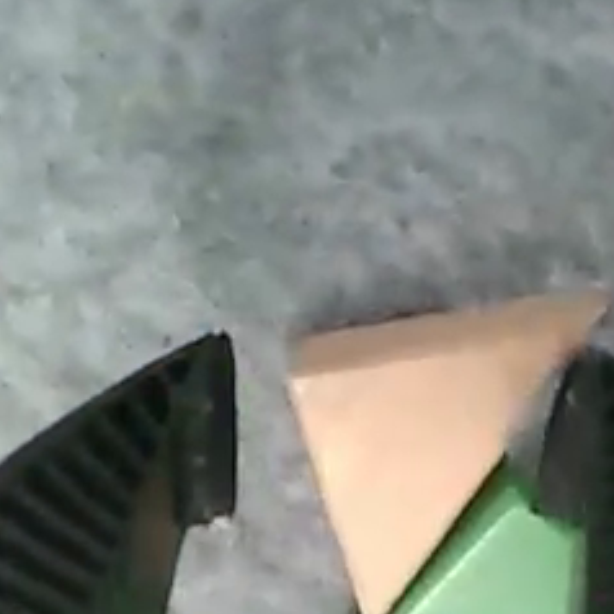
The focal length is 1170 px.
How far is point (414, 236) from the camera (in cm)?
13.1
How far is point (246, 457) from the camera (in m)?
0.14
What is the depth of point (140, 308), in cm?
13.9
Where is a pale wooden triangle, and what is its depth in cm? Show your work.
Location: (432, 393)
Endpoints: (319, 333), (493, 462)
Size in the image = sqrt((493 - 319)^2 + (462 - 333)^2) = 217 px
Real size ≈ 2.4 cm
Distance from the camera = focal length * real size / size in the image = 1170 * 2.4 / 217 = 12.9 cm
